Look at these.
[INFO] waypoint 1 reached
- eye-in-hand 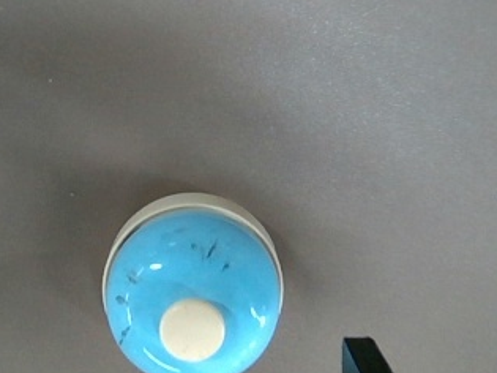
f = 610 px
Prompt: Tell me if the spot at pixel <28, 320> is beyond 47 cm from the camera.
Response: No.

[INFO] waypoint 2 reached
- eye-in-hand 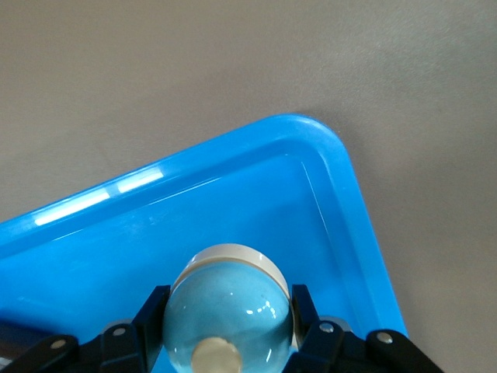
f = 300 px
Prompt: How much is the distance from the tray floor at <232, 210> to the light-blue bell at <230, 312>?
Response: 9.7 cm.

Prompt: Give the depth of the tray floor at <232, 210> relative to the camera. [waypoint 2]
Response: 20.9 cm.

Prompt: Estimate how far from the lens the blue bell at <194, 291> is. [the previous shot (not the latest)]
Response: 19.0 cm.

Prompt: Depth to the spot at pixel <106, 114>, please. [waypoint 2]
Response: 20.8 cm.

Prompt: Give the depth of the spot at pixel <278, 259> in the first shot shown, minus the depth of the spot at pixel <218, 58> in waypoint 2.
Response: 3.3 cm.

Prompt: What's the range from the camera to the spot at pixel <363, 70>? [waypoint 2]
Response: 18.9 cm.

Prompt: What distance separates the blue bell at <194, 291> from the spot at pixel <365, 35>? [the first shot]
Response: 10.5 cm.

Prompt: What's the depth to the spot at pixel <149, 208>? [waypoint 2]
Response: 21.4 cm.

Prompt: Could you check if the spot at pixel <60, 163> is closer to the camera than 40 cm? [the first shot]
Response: Yes.

